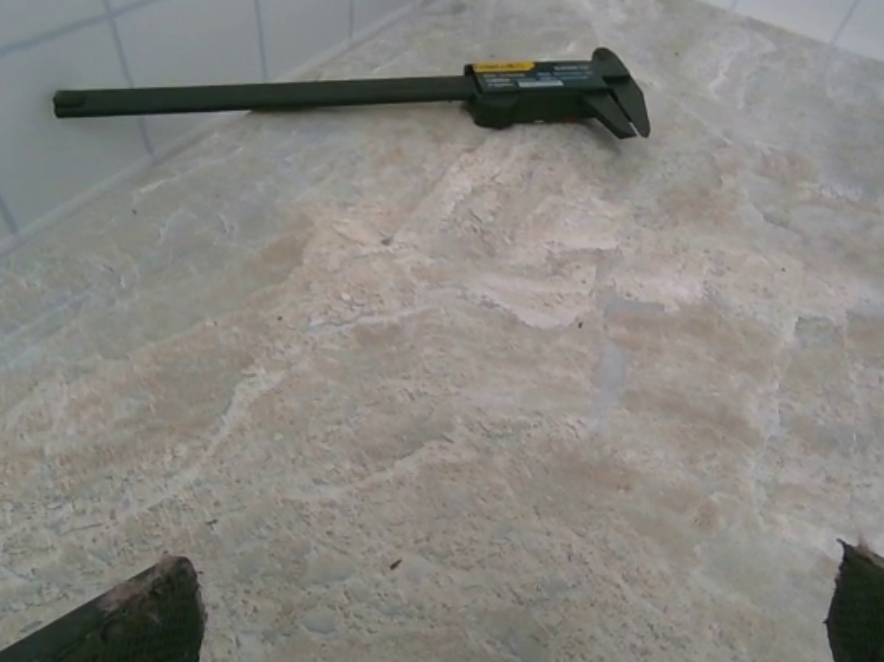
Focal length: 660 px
- Give the straight-line distance between the caliper @ (478, 93) and the tool tip. I need it in centimeters. Roughly is fine.
- approximately 24 centimeters
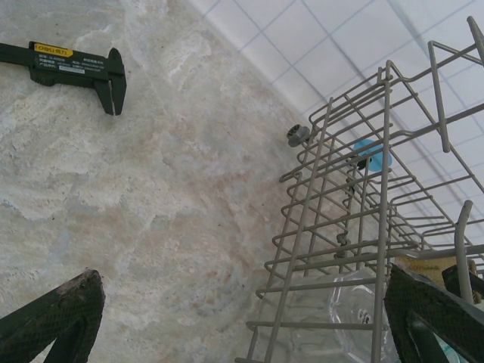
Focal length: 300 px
- Give the straight-line distance between the caliper @ (68, 64) and the tool tip. I need it in centimeters. Roughly is fine.
- approximately 26 centimeters
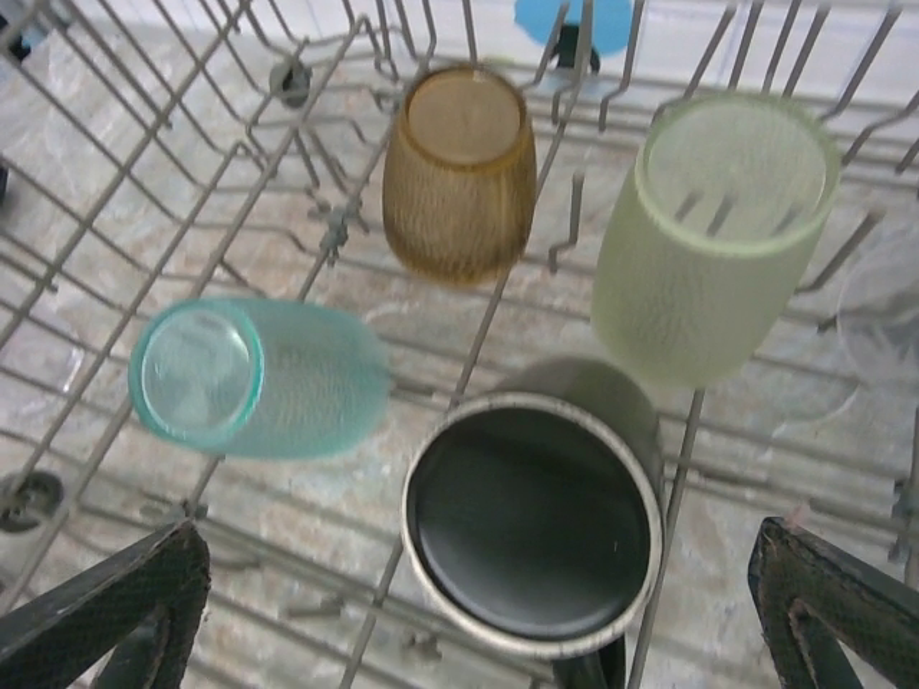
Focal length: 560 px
- Give the straight-line distance between the light blue cup @ (259, 381) and the tool tip. I need it in centimeters. Roughly is fine.
- approximately 12 centimeters
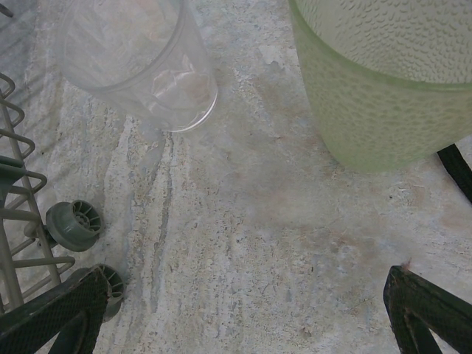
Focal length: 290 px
- Give the straight-line distance between the pale green cup @ (383, 88) and the tool tip. I need it in centimeters. Roughly is fine.
- approximately 7 centimeters
